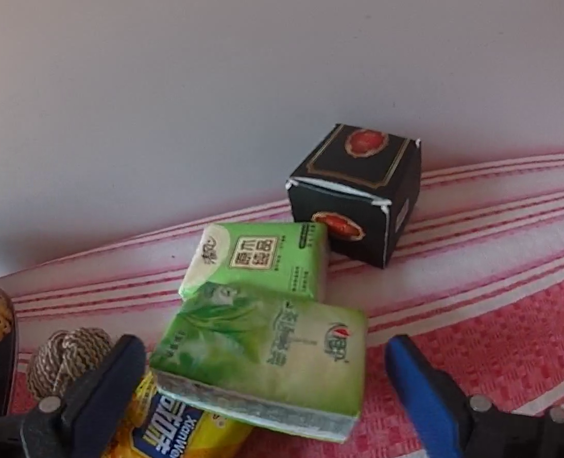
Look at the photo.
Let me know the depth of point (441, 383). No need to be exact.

3 inches

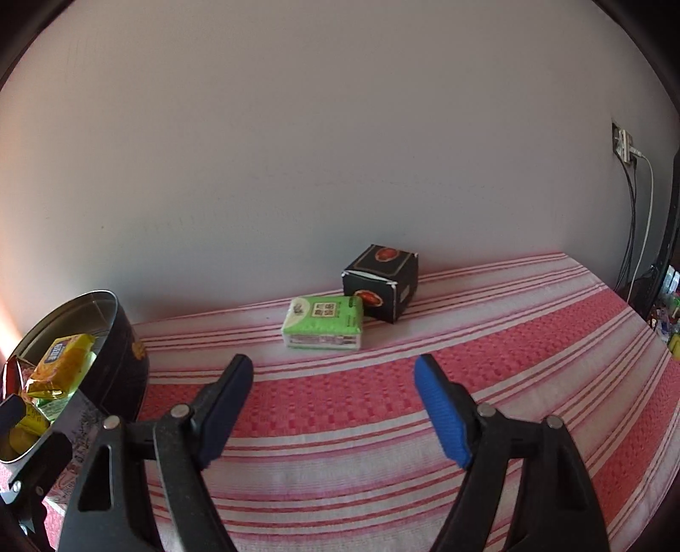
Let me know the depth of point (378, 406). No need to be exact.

7 inches

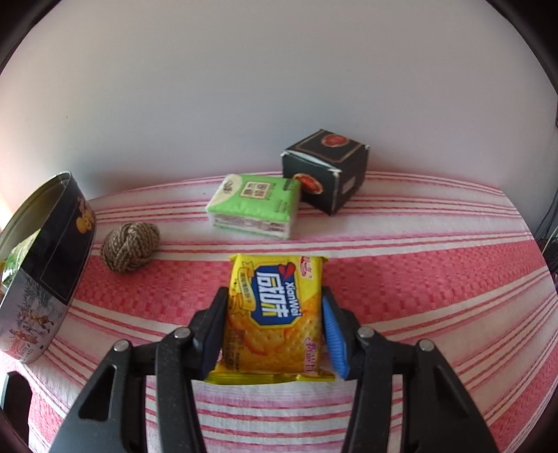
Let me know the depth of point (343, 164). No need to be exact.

7 inches

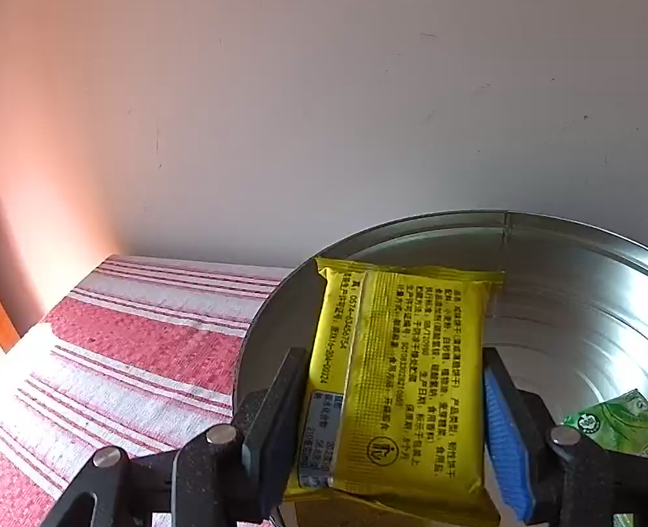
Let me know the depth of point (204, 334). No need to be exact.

12 inches

